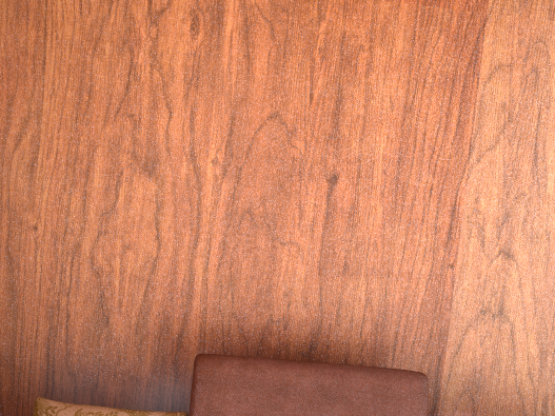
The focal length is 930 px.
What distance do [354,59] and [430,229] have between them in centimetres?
53

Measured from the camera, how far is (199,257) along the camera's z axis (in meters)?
2.63

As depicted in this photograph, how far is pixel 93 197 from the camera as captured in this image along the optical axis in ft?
8.43

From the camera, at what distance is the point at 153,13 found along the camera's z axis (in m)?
2.54

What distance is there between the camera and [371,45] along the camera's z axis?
2634 mm

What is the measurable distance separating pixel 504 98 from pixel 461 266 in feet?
1.63

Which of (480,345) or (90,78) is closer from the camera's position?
(90,78)

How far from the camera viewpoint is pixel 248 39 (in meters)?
2.59

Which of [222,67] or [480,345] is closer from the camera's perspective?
[222,67]

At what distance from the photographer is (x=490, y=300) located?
2.75 meters

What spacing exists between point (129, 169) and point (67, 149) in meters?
0.18

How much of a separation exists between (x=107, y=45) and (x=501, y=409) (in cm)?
155

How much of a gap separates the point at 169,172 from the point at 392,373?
2.68 ft

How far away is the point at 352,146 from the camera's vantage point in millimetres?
2654

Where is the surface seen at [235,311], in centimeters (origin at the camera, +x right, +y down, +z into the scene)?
(-12, 29, 266)

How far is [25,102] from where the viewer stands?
99.2 inches

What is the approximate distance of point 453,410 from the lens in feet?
9.09

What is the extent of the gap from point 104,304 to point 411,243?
889 millimetres

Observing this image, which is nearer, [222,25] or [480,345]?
[222,25]

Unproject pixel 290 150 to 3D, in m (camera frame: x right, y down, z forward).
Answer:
(0.03, -0.16, 2.63)

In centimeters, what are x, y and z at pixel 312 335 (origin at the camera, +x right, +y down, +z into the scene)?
(10, 36, 269)
